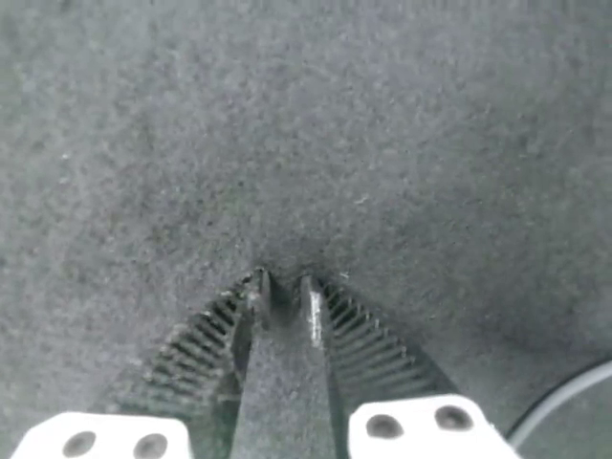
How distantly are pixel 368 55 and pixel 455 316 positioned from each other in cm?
8.2

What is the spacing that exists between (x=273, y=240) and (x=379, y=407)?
0.197ft

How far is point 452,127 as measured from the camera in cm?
12.2

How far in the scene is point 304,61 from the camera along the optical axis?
0.115m

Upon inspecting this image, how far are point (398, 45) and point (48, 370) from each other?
139 millimetres

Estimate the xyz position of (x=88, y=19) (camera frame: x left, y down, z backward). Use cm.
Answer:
(5.4, -5.1, -11.0)

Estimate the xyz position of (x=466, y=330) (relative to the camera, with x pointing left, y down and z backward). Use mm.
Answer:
(-52, 34, -138)

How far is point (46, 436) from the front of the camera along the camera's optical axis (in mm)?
73

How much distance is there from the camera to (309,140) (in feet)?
0.401

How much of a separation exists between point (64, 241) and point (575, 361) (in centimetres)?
16.2

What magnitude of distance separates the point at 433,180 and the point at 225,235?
0.062 m

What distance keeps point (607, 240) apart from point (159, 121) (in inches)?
5.38

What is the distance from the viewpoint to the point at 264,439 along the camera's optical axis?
5.73 inches

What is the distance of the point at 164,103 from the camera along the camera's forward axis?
0.117m

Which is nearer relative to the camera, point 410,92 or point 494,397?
point 410,92

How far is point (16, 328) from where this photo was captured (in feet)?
0.422

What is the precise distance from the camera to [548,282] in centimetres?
13.5

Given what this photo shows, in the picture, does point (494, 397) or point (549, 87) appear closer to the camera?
point (549, 87)

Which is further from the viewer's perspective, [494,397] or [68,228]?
[494,397]

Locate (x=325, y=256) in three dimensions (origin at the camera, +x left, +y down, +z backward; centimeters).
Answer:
(-0.7, 1.0, -12.7)

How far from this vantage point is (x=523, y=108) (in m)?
0.122
